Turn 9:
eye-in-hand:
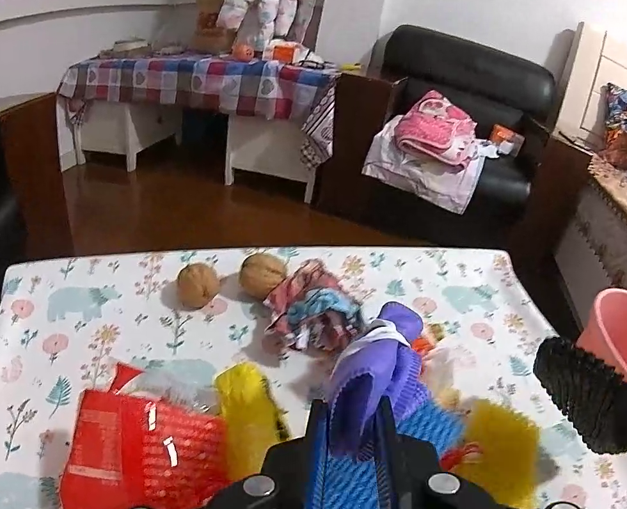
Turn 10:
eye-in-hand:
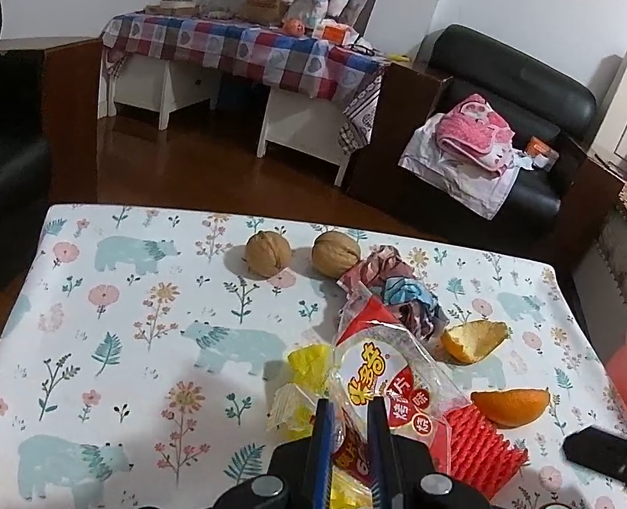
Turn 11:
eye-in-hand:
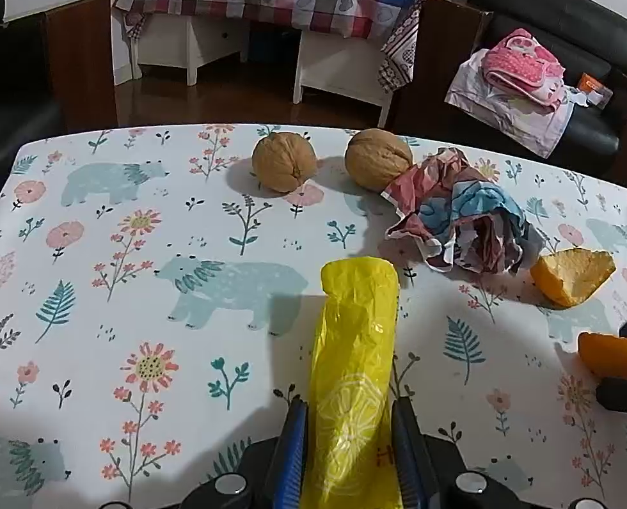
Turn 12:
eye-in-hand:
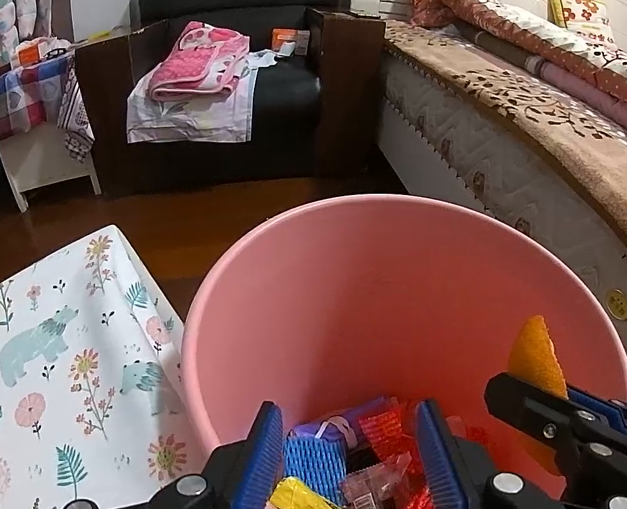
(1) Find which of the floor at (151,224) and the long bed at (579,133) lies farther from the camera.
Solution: the floor
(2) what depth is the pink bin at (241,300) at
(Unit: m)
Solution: 0.21 m
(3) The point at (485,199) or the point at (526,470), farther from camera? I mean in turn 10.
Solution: the point at (485,199)
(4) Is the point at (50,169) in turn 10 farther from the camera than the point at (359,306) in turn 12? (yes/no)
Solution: yes
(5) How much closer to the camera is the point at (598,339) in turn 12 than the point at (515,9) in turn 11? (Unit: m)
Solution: 1.06 m
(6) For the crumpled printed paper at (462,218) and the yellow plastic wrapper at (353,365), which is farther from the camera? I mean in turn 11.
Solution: the crumpled printed paper
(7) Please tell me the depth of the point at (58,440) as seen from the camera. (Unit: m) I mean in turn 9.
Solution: 0.19 m
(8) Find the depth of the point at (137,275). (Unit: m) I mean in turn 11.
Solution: 0.16 m
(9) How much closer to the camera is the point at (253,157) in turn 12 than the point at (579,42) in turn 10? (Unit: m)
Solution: 0.20 m
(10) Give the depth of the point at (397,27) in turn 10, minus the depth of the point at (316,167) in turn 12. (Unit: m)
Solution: 0.40 m
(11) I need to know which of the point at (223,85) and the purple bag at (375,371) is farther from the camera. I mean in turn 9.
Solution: the point at (223,85)
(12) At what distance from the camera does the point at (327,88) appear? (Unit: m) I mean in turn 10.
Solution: 1.34 m
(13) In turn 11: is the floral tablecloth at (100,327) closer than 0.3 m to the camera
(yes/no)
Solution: yes
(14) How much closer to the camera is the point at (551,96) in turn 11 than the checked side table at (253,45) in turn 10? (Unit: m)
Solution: 0.38 m
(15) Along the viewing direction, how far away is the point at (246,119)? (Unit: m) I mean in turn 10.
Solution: 1.95 m
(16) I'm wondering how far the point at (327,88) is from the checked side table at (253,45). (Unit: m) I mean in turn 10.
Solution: 0.33 m
